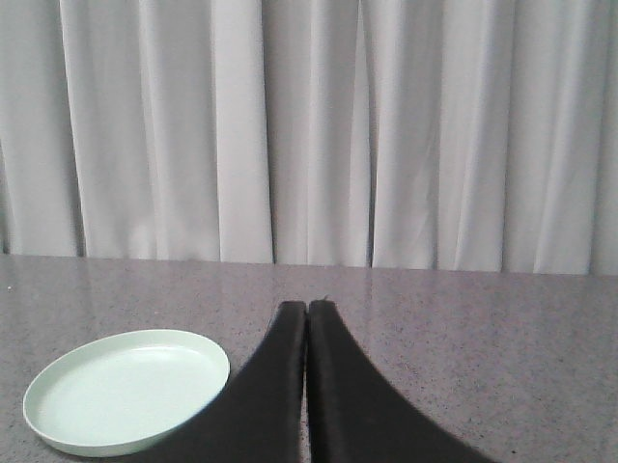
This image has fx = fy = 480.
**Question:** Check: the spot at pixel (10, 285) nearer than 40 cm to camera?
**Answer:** No.

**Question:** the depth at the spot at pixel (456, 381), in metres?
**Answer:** Around 0.491 m.

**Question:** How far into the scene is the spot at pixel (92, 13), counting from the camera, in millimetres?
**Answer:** It's roughly 742 mm from the lens.

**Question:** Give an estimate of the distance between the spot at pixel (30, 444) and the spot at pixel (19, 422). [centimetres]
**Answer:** 3.7 cm

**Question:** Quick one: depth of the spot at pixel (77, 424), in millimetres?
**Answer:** Approximately 424 mm.

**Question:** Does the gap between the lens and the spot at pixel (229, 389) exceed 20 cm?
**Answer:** No.

